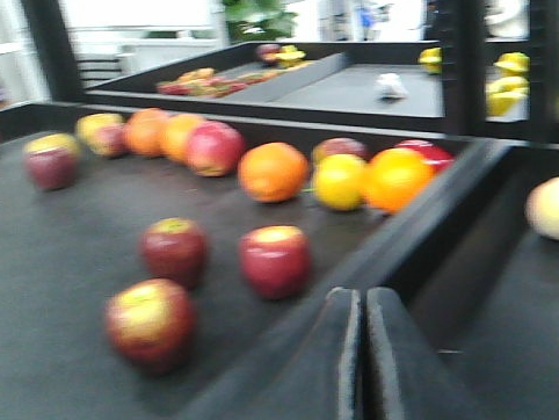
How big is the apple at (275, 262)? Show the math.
True size ~ 8.0 cm
Opposite edges: (269, 227), (281, 298)
Apparent size = sqrt((281 - 269)**2 + (298 - 227)**2) = 72 px
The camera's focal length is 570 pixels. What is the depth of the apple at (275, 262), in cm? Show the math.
Depth = focal length * true size / apparent size = 570 * 8.0 / 72 = 63.3 cm
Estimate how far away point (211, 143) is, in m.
0.996
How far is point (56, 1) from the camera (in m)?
1.382
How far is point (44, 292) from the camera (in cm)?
70.0
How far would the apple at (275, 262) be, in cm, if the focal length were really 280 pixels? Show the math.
Depth = focal length * true size / apparent size = 280 * 8.0 / 72 = 31.1 cm
